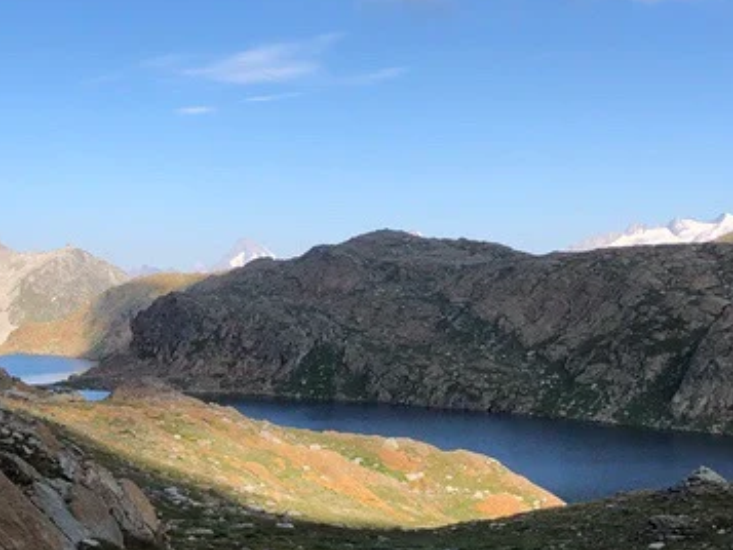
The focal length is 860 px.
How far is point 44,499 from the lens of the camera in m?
27.5

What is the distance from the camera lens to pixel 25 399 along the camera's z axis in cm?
7511

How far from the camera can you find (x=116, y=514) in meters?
31.4

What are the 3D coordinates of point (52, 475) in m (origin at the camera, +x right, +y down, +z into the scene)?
(-11.64, 7.44, 30.05)

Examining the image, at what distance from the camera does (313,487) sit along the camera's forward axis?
70563 millimetres

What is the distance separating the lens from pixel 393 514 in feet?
236

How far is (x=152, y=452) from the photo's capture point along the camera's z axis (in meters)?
62.9

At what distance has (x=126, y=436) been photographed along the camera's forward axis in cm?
6615

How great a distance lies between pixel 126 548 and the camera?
30.1 meters

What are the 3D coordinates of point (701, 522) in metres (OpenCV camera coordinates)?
(15.53, 11.91, 42.86)

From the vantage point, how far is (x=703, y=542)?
39768 millimetres

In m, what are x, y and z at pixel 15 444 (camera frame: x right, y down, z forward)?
(-13.05, 6.31, 30.02)
